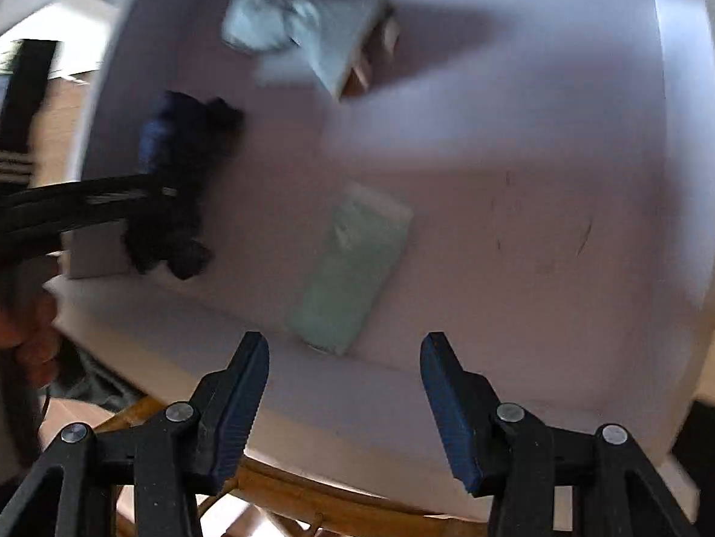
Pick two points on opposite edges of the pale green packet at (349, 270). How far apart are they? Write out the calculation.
Physical span ≈ 4.2 cm
Endpoints: (320, 258), (383, 285)
Apparent span = √((383 - 320)² + (285 - 258)²) = 69 px
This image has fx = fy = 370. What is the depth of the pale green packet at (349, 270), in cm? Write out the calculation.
Depth = focal length × physical span / apparent span = 370 × 4.2 / 69 = 22.5 cm
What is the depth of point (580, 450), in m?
0.061
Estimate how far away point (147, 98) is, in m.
0.270
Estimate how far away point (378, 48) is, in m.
0.198
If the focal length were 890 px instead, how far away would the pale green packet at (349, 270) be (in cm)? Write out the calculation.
Depth = focal length × physical span / apparent span = 890 × 4.2 / 69 = 54.2 cm
